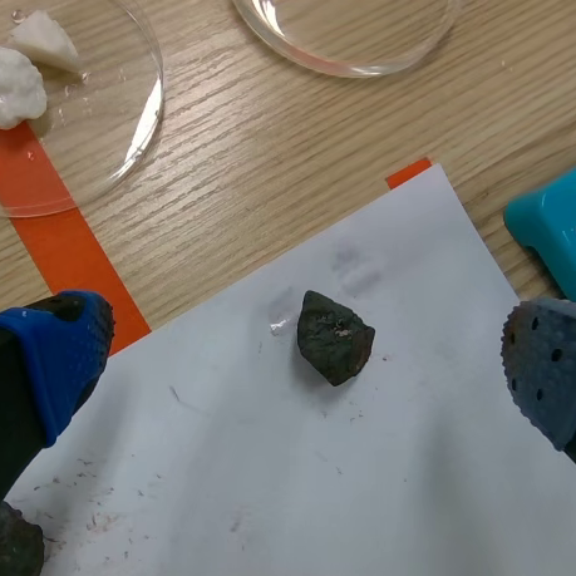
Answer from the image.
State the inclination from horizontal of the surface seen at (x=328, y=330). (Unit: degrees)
22
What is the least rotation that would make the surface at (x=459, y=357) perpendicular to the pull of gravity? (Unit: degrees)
0
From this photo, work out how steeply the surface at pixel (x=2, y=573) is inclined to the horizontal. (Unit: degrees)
25
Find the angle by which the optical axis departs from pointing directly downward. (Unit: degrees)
18
